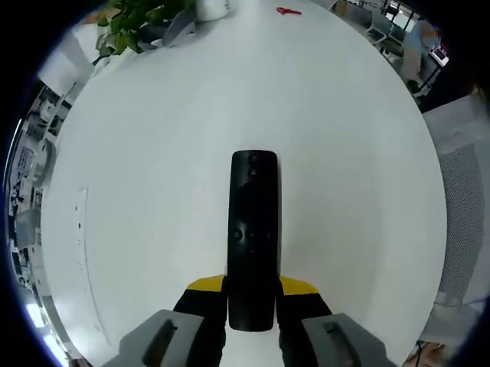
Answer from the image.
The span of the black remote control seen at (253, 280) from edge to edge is 35 millimeters.
